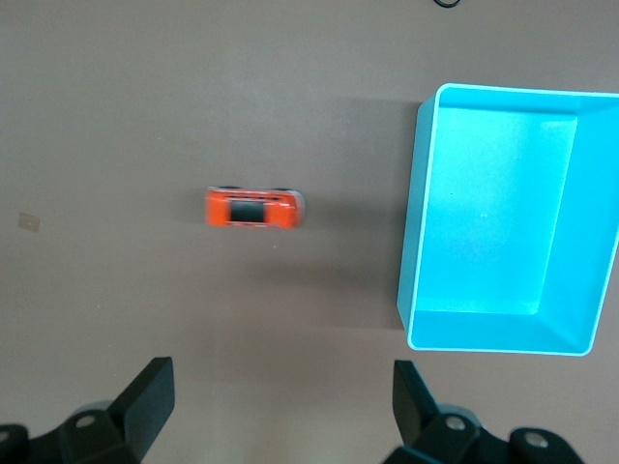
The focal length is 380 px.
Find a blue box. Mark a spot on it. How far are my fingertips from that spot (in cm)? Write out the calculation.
Where the fingertips would meet: at (287, 369), depth ≈ 16.4 cm
Blue box: at (513, 215), depth ≈ 53.8 cm
Ahead = object depth - fingertip depth = 53.8 - 16.4 = 37.4 cm
Right of the fingertips ≈ 30.2 cm
Down from the fingertips ≈ -8.6 cm
Distance = sqrt(ahead^2 + right^2 + down^2) = sqrt(37.4^2 + 30.2^2 + (-8.6)^2) = 48.8 cm
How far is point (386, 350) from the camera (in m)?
0.583
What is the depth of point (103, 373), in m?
0.587
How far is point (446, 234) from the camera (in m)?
0.544
